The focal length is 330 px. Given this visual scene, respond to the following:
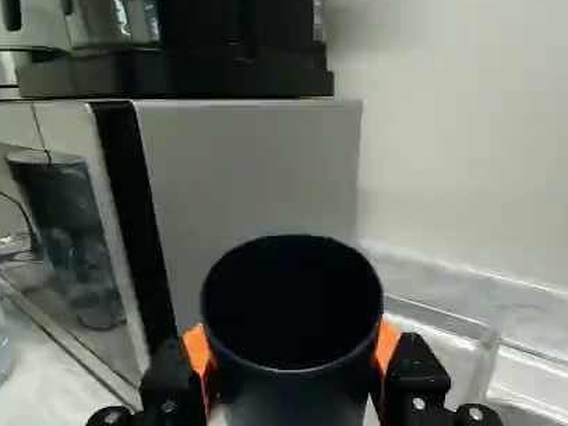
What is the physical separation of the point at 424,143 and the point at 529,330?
0.307m

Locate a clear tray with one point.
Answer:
(444,330)

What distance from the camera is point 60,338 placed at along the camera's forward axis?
413 mm

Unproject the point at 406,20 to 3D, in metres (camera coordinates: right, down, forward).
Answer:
(0.168, -0.258, 0.488)

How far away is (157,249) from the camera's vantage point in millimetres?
252

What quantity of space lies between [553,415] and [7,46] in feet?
2.581

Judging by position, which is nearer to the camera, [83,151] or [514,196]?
[83,151]

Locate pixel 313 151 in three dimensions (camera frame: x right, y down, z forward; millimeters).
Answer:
(35, -68, 400)

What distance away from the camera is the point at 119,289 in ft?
0.835

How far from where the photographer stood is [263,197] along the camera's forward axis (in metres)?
0.341

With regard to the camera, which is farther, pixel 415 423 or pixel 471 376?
pixel 471 376

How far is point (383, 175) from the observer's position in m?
0.556

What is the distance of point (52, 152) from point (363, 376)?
10.70 inches

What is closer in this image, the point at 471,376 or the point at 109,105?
the point at 109,105

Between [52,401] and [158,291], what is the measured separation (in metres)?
0.262

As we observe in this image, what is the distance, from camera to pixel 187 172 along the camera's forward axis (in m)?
0.263

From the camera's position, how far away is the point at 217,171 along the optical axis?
287mm

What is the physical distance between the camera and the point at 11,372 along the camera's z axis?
0.411 m
